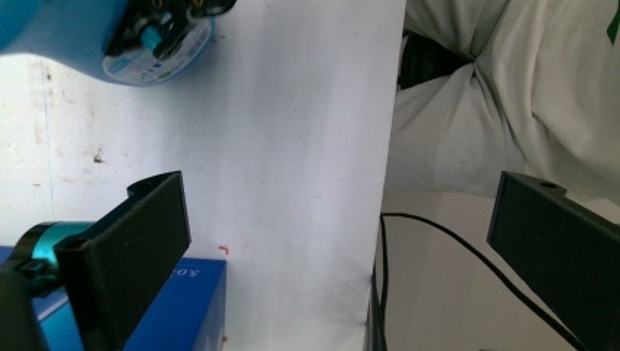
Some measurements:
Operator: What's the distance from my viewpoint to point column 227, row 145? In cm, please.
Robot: 28.1 centimeters or so.
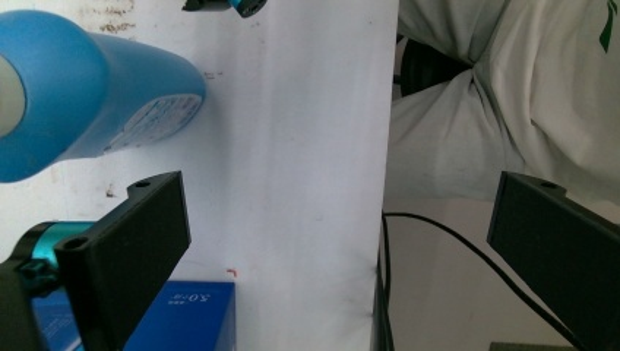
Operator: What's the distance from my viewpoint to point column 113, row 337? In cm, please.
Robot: 6.2 centimeters or so.
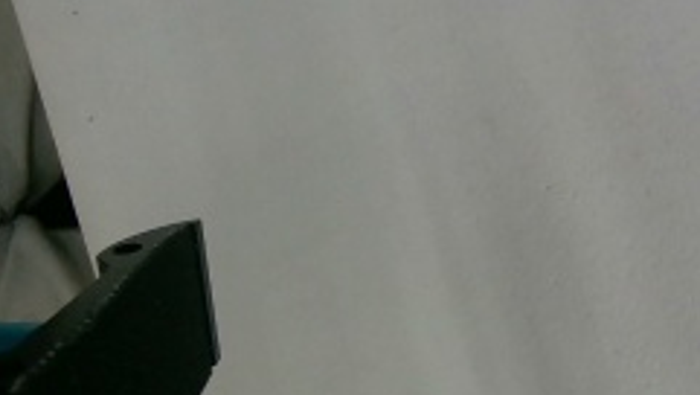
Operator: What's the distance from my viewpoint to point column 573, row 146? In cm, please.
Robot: 21.2 centimeters or so.
